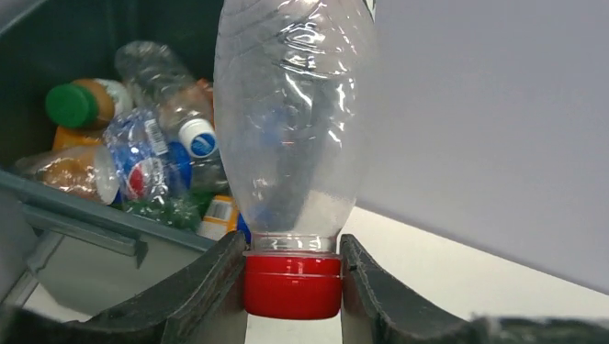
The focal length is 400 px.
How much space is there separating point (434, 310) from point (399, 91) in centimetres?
51.7

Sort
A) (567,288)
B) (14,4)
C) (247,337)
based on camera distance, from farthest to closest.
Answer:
(567,288) → (247,337) → (14,4)

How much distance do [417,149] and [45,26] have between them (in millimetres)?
502

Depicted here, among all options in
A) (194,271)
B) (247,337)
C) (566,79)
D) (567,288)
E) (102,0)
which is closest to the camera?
(194,271)

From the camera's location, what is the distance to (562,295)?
77.5 cm

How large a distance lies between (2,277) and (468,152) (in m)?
0.674

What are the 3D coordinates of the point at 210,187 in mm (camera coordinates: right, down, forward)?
(-97, 17, 413)

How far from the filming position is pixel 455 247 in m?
0.772

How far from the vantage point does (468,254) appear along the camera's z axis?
770 mm

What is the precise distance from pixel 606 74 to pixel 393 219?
1.332 ft

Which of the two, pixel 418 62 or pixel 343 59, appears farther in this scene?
pixel 418 62

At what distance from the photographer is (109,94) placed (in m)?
0.409

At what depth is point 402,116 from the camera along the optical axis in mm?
594

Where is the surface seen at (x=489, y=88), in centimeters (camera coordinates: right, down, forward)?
(24.5, -11.0, 53.0)

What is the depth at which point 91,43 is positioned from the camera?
0.424m

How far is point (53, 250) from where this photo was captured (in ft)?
1.115

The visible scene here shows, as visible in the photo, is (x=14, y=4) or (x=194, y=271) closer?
(x=194, y=271)

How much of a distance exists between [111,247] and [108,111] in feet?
0.618

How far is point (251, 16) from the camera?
0.393 feet

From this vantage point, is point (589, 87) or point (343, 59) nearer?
point (343, 59)

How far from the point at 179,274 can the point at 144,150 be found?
289mm

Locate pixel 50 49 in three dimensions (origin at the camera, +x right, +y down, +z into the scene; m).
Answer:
(-0.232, -0.111, 0.367)

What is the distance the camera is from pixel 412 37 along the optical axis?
0.502 meters
